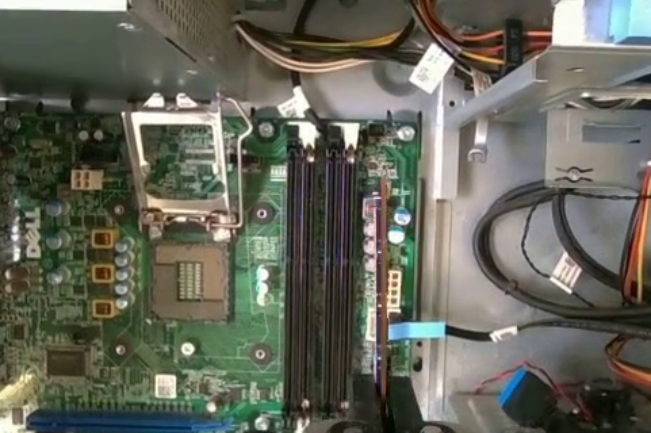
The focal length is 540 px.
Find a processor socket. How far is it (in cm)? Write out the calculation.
Pixel: (188, 280)
Edge pixels: (152, 281), (228, 281)
Span in the image = 228 - 152 = 76 px
True span: about 4.0 cm
Depth = focal length * true span / span in the image = 540 * 4.0 / 76 = 28.4 cm
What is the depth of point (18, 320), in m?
0.29
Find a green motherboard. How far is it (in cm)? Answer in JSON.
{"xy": [180, 356], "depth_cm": 28.7}
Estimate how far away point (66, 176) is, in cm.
27.9
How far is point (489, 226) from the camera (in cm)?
29.0
